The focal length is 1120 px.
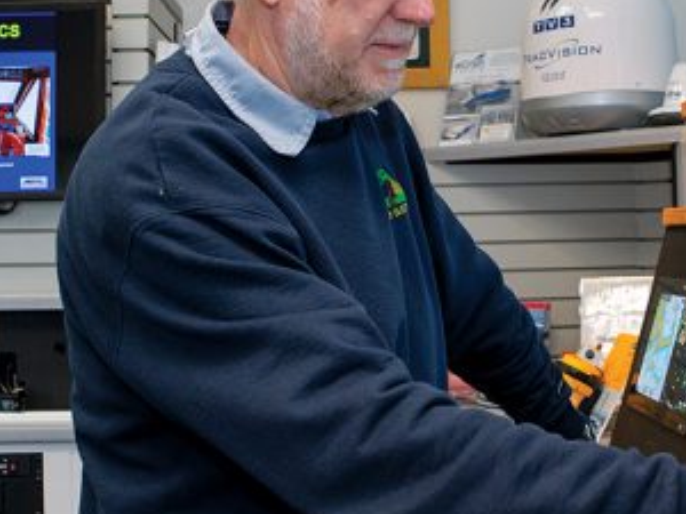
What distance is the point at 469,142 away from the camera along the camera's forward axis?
296 cm

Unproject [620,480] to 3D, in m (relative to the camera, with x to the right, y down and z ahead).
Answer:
(0.21, 0.17, 0.85)

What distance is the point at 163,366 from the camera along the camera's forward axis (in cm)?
103

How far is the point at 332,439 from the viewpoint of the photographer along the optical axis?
0.92 metres

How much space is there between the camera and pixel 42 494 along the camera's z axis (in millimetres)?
2642

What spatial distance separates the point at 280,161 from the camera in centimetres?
119

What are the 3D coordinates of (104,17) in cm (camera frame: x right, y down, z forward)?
(-58, -59, 275)

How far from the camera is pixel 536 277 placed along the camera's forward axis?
10.7 feet

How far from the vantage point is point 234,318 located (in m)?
0.98

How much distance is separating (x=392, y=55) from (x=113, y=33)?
1.73m

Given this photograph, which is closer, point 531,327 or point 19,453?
point 531,327

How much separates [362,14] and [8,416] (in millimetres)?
1847

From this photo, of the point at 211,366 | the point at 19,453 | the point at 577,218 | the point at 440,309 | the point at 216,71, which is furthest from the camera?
the point at 577,218

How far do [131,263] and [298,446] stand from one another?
0.23 meters

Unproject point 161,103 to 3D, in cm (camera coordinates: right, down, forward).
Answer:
(-18, -15, 111)

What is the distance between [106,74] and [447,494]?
210 cm

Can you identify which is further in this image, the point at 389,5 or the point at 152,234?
the point at 389,5

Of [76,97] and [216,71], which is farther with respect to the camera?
[76,97]

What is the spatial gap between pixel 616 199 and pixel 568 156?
0.86 feet

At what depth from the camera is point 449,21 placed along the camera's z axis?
10.8 feet

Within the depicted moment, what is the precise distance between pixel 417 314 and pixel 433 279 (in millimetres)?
94

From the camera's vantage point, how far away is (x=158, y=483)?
1.12 metres

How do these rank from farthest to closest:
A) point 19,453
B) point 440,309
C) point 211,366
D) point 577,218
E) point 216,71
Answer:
point 577,218, point 19,453, point 440,309, point 216,71, point 211,366
